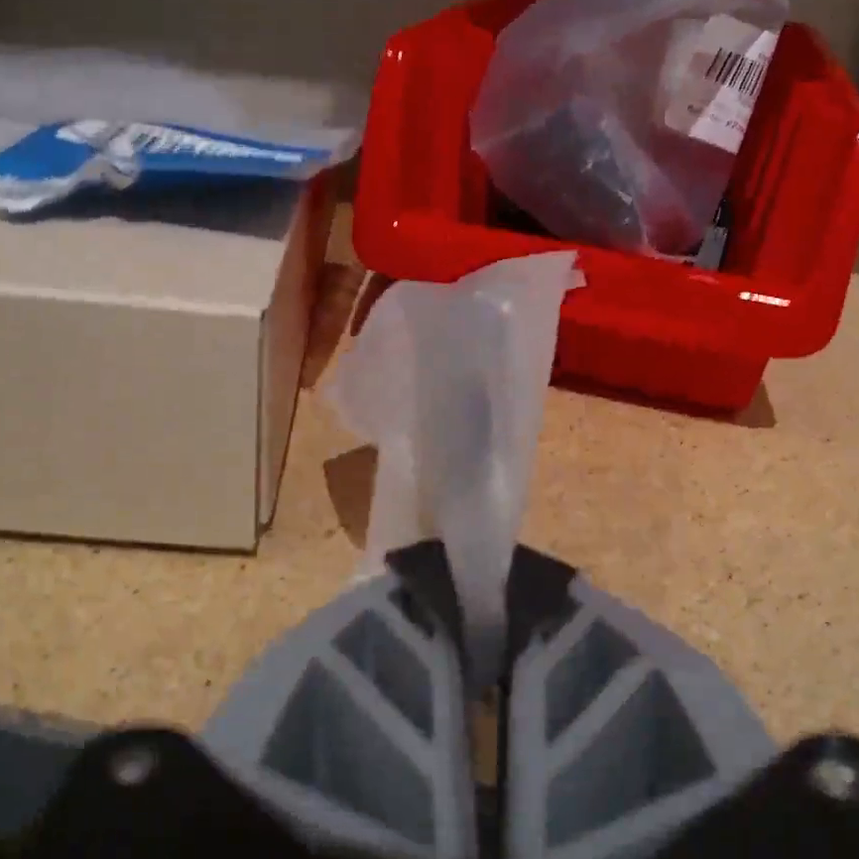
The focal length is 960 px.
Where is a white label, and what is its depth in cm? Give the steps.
Pixel: (721, 57)
Endpoints: (691, 137), (733, 17)
Apparent size = √((733 - 691)² + (137 - 17)²) = 127 px
Physical size ≈ 2.8 cm
Depth = focal length × physical size / apparent size = 960 × 2.8 / 127 = 21.2 cm
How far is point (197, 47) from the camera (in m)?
0.41
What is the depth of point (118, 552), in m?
0.16
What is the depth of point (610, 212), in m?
0.21
